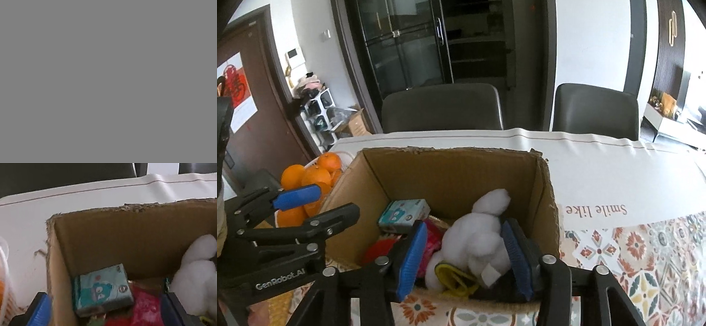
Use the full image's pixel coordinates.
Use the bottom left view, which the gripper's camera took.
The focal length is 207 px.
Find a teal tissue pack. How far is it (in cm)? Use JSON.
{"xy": [103, 293], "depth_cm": 23.9}
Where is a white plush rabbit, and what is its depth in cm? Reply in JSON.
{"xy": [205, 280], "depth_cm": 21.1}
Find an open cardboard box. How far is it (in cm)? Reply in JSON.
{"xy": [142, 223], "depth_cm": 21.7}
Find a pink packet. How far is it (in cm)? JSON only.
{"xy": [147, 310], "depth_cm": 21.8}
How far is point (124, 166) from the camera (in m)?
0.492
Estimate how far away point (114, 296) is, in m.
0.233
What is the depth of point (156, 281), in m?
0.309
